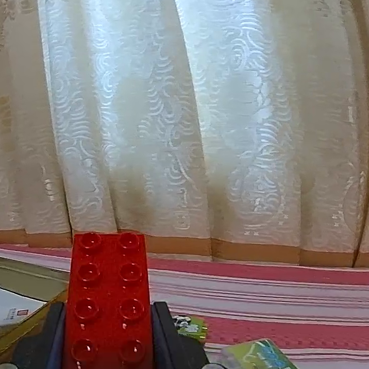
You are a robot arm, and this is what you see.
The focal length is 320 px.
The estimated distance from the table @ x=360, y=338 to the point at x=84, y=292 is 32.5 centimeters.
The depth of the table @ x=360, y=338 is 28.5 centimeters.
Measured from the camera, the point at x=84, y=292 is 10.7 centimeters away.
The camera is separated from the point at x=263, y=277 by 45.5 centimeters.
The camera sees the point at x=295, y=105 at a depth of 47.3 centimeters.
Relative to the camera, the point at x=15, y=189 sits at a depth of 54.0 centimeters.
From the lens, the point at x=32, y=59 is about 48.5 centimeters away.
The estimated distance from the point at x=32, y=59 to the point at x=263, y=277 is 52.5 centimeters.
